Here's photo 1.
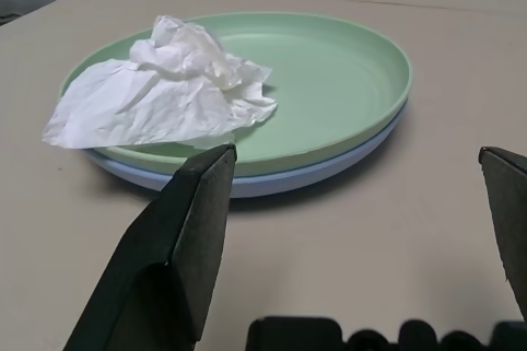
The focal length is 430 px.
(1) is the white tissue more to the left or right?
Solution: left
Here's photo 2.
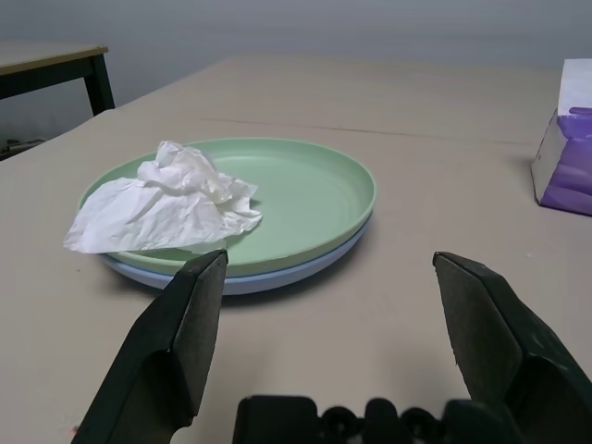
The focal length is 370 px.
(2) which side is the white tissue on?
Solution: left
